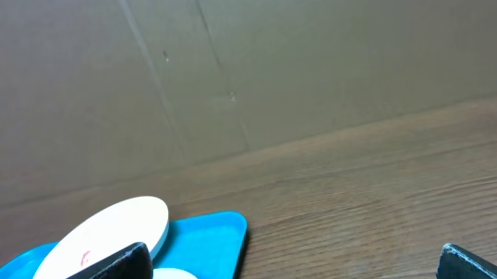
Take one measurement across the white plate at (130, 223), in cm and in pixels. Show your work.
Physical span ≈ 18.9 cm
Opposite edges: (45, 258), (167, 220)
Span in pixels = sqrt((167 - 45)^2 + (258 - 220)^2) = 128 px
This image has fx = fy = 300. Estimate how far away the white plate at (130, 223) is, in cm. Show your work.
Distance from the camera = focal length * physical span / span in pixels = 300 * 18.9 / 128 = 44.3 cm
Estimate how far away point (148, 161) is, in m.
0.693
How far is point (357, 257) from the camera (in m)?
0.318
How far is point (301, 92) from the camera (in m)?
0.600
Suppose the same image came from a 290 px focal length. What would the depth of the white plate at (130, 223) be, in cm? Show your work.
Distance from the camera = focal length * physical span / span in pixels = 290 * 18.9 / 128 = 42.8 cm
